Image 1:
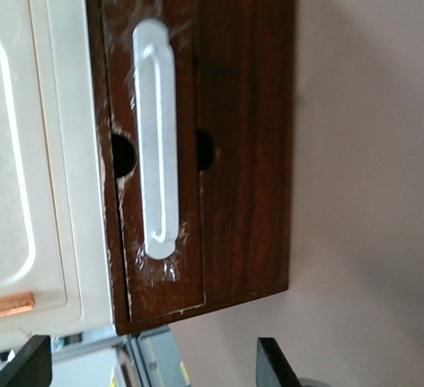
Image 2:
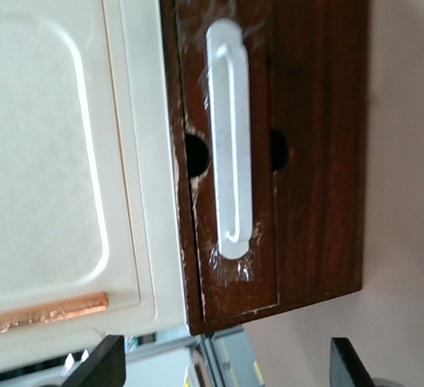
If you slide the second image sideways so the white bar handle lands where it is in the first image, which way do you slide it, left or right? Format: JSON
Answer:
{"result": "left"}
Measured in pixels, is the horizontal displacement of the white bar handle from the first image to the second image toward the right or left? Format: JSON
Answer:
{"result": "right"}
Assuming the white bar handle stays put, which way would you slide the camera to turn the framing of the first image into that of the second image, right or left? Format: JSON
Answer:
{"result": "left"}
